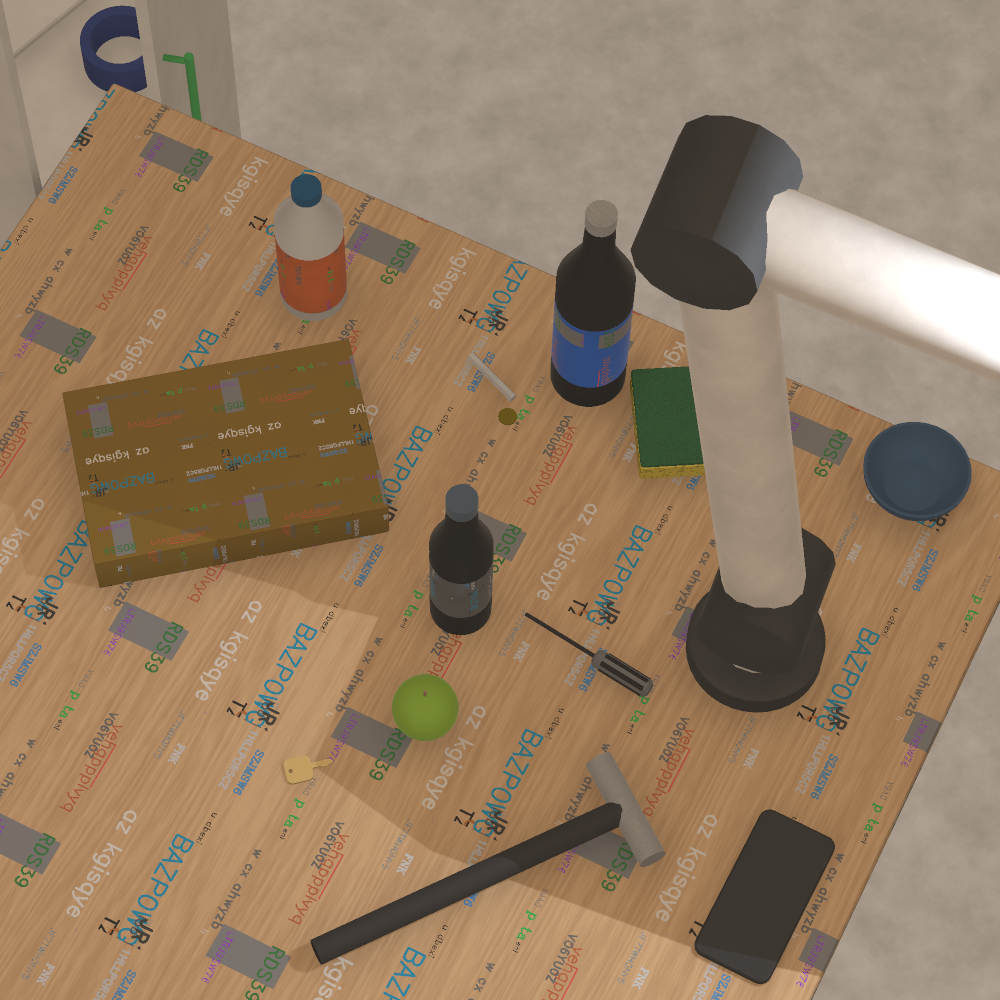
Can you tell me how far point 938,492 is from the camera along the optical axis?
3037mm

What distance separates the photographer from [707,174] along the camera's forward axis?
7.487 ft

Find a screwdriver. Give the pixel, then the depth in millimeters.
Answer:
[609,665], 2932 millimeters

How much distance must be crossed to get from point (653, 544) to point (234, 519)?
1.345 ft

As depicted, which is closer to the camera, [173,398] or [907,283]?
[907,283]

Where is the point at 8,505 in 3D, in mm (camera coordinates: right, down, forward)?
(-482, 5, 3019)

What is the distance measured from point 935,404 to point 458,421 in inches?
47.21

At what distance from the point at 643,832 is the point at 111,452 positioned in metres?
0.635

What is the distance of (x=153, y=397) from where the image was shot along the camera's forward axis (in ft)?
9.884

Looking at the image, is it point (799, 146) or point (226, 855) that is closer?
point (226, 855)

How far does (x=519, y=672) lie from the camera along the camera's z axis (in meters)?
2.947

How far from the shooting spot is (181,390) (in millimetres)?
3017

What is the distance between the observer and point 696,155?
2298 mm

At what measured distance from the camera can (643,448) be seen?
9.920ft

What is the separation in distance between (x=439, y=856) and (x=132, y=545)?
1.377ft

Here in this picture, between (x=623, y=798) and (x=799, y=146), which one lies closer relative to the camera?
(x=623, y=798)

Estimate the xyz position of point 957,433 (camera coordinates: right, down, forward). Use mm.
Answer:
(606, -88, 4075)

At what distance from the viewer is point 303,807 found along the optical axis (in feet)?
9.451
